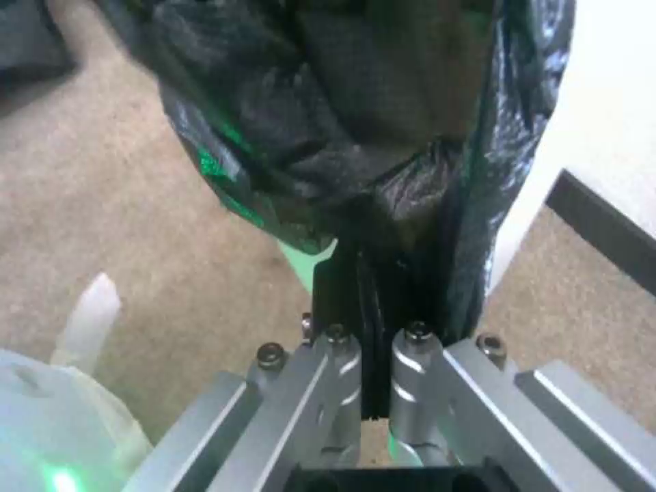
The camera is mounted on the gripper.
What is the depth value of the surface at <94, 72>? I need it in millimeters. 651 mm
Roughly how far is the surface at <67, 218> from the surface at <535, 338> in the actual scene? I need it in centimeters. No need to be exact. 71 cm
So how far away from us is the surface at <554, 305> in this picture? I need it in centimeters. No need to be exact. 47 cm
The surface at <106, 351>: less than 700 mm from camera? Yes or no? Yes
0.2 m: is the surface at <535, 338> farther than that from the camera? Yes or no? Yes
